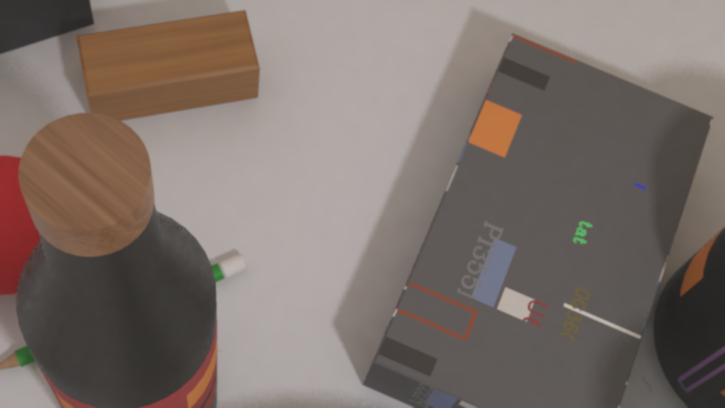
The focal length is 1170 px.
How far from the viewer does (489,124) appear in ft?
1.656

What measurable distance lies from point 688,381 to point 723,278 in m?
0.066

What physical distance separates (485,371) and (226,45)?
182 mm

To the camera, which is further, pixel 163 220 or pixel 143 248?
pixel 163 220

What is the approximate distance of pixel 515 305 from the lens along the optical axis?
47.4 centimetres

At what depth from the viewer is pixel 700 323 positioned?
46.3 centimetres

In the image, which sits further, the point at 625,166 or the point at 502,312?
the point at 625,166

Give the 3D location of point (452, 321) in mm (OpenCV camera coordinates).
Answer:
(36, 47, 468)

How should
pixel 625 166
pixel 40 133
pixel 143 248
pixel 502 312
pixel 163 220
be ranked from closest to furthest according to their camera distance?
1. pixel 40 133
2. pixel 143 248
3. pixel 163 220
4. pixel 502 312
5. pixel 625 166

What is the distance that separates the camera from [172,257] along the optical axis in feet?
1.070

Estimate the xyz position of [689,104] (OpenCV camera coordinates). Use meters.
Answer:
(0.159, -0.048, 0.566)

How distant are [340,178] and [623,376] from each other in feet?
0.504

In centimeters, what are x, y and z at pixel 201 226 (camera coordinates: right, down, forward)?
(-7.1, 1.0, 51.3)

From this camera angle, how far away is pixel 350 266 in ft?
1.687

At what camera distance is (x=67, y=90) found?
531mm

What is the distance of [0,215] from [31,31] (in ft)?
0.384

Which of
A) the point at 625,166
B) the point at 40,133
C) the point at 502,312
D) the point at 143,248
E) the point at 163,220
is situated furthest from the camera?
the point at 625,166

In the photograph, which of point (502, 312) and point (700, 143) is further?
point (700, 143)

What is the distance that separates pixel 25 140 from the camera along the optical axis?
1.705 ft

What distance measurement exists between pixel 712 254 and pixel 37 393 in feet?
0.911

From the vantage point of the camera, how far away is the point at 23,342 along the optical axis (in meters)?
0.485

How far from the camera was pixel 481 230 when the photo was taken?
485mm

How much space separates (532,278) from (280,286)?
0.358ft
